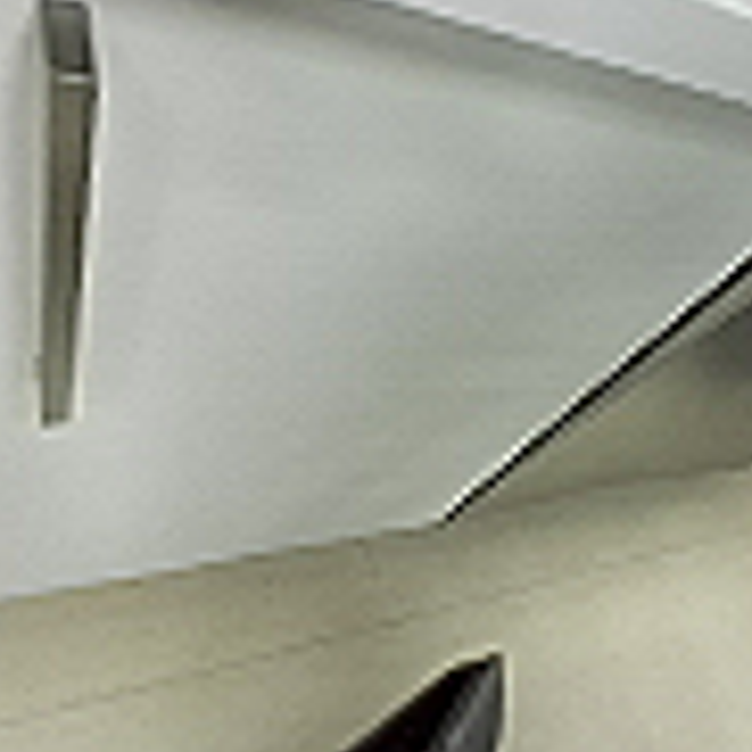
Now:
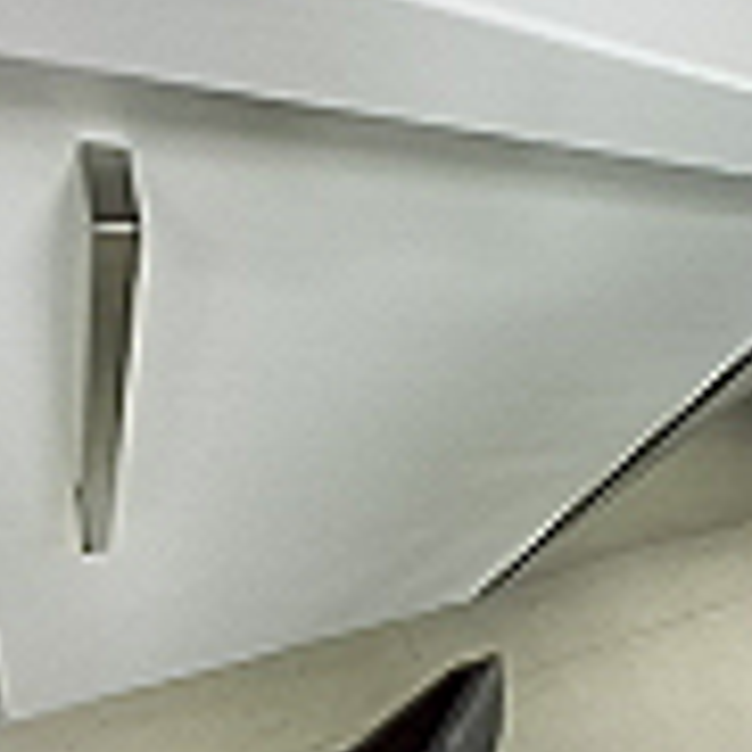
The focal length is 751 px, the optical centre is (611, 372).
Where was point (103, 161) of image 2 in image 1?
[61, 12]
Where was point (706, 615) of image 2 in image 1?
[666, 557]
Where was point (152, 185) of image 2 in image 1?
[112, 45]
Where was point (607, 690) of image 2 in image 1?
[563, 619]
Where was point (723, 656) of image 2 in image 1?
[678, 597]
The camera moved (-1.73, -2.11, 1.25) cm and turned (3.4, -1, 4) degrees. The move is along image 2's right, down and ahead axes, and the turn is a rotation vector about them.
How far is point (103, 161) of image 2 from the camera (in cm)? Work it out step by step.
In image 1: (61, 12)
Lens distortion: small
With the camera's turn undone = (61, 12) rotated by (-3.4, 1, -4) degrees = (73, 106)
Disparity in y = 106 - 161 = -55 px
Pixels from centre = 106 - 372 = -266 px
Depth = (focal length * move down - pixels from centre * move ahead) / disparity = (751 * (-2.11) - (-266) * 1.25) / (-55) = (-1584.61 - (-332.5)) / (-55) = -1252.11 / (-55) = 22.8 cm
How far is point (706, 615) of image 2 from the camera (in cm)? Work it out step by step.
In image 1: (666, 557)
Lens distortion: small
With the camera's turn undone = (666, 557) rotated by (-3.4, 1, -4) degrees = (695, 600)
Disparity in y = 600 - 615 = -15 px
Pixels from centre = 600 - 372 = 228 px
Depth = (focal length * move down - pixels from centre * move ahead) / disparity = (751 * (-2.11) - 228 * 1.25) / (-15) = (-1584.61 - 285) / (-15) = -1869.61 / (-15) = 124.6 cm
